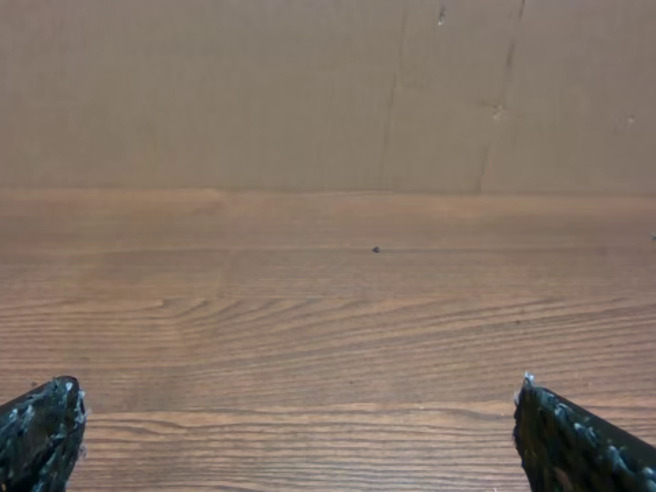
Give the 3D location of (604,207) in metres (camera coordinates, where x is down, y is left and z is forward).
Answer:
(-0.055, -0.392, 0.645)

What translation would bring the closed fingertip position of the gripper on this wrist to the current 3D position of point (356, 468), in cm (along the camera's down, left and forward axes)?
(9.9, -2.2, 17.0)

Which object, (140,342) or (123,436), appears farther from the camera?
(140,342)

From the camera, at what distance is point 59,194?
56.6 cm

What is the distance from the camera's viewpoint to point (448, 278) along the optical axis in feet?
1.50

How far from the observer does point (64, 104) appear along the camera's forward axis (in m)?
0.54

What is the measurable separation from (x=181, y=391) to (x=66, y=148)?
0.43 metres

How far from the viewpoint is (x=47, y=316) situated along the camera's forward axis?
0.36 meters

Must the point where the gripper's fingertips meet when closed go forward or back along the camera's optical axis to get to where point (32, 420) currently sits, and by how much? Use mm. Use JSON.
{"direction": "back", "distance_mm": 20}

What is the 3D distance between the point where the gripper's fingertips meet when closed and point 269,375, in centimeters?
24.0

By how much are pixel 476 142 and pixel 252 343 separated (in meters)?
0.44

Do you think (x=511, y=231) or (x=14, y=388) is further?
(x=511, y=231)

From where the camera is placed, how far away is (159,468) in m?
0.25

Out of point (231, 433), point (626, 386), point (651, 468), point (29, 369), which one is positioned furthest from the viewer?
point (626, 386)

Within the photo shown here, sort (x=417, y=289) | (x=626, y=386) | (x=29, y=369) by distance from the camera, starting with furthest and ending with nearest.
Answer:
1. (x=417, y=289)
2. (x=626, y=386)
3. (x=29, y=369)

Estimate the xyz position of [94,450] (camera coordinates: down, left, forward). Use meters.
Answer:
(0.124, 0.141, 0.260)

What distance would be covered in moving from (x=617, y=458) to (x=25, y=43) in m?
0.65

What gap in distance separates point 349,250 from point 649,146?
496mm

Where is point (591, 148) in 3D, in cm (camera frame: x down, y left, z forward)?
(-14.0, -37.6, 64.9)

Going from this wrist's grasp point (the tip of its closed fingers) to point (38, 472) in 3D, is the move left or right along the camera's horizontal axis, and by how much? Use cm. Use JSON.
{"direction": "left", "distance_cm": 4.8}

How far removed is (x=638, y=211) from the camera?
25.13 inches

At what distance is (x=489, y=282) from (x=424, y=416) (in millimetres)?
196

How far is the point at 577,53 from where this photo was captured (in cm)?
58.4

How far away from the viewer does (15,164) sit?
56.9 cm

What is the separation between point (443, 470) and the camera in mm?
269

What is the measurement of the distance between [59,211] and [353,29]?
421 mm
